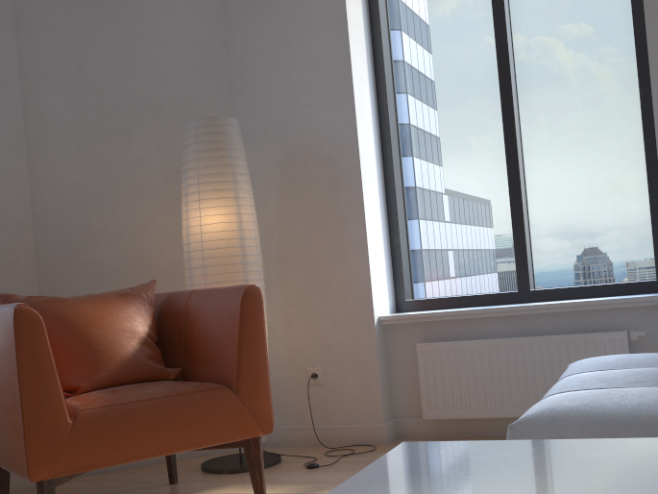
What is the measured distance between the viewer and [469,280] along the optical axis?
169 inches

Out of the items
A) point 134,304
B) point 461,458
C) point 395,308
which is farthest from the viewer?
point 395,308

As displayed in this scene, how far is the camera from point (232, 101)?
169 inches

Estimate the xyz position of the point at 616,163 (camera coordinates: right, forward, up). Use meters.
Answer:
(1.36, 4.05, 0.39)

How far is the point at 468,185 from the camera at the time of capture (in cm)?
431

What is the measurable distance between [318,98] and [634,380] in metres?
2.29

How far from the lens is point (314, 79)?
4.13 metres

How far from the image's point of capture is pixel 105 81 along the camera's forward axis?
4063 mm

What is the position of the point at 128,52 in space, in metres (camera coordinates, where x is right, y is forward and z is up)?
(-0.96, 4.12, 0.93)

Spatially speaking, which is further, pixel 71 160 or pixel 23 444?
pixel 71 160

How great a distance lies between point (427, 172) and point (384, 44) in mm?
687

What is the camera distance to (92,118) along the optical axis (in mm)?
4027

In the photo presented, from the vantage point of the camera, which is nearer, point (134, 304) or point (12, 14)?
point (134, 304)

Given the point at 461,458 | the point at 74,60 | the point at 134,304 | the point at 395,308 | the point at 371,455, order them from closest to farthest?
1. the point at 461,458
2. the point at 134,304
3. the point at 371,455
4. the point at 74,60
5. the point at 395,308

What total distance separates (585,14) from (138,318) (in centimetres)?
255

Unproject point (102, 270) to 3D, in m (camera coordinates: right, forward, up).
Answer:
(-1.06, 3.99, -0.11)

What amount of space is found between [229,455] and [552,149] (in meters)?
2.13

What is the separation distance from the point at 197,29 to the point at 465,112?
1.40 meters

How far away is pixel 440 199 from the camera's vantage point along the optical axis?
14.3 feet

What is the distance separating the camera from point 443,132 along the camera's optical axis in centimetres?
436

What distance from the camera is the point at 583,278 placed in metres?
4.09

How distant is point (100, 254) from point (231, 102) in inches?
39.4

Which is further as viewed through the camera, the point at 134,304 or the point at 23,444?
the point at 134,304
